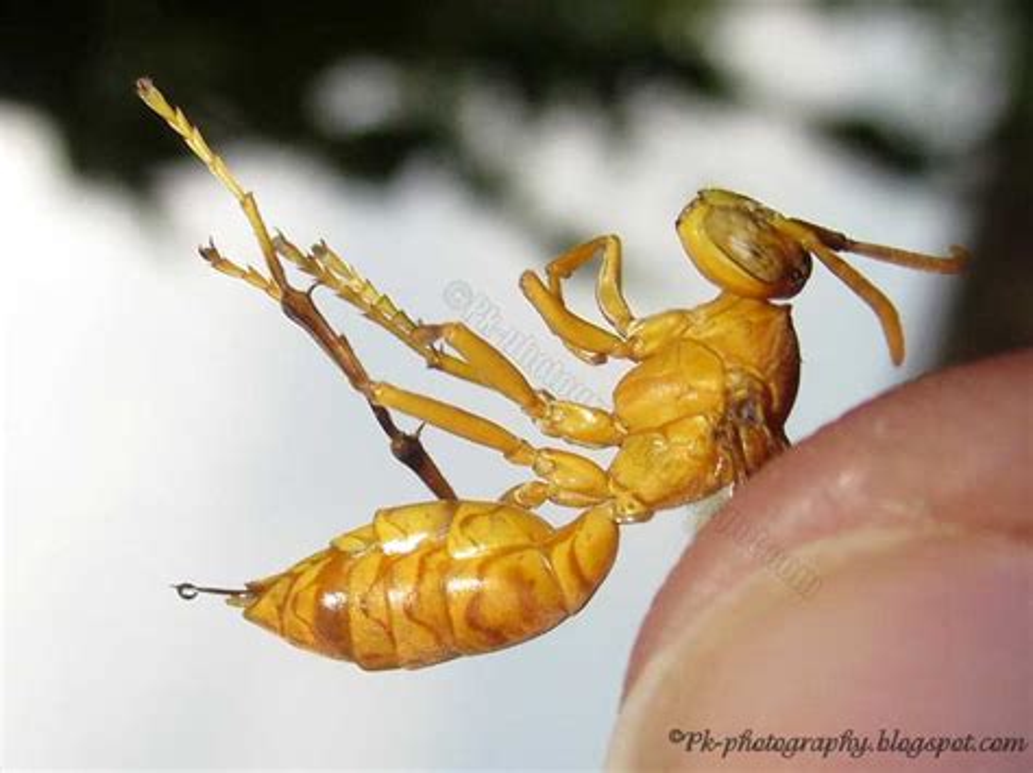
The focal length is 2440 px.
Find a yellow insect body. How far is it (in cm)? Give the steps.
Position in the image: (648, 427)
Edges: (184, 591), (962, 251)
Span in the image = √((962 − 184)² + (591 − 251)²) = 849 px
Actual span ≈ 2.5 cm
Depth = focal length × actual span ÷ span in the image = 2440 × 2.5 ÷ 849 = 7.2 cm
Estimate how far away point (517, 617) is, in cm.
6.7
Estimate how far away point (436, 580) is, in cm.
6.7
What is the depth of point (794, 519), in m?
0.073
